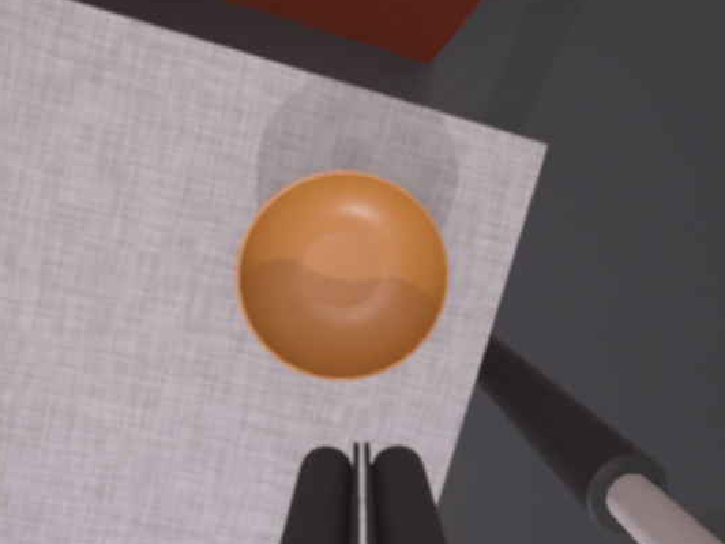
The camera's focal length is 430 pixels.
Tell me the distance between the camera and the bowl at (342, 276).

~0.40 m.

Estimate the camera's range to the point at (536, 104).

~1.25 m.

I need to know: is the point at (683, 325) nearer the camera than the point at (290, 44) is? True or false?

False.

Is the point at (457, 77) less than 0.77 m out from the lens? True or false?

False.

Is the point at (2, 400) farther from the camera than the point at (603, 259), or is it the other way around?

The point at (603, 259).

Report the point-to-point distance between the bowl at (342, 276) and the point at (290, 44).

~1.00 m.

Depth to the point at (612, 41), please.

~1.24 m.

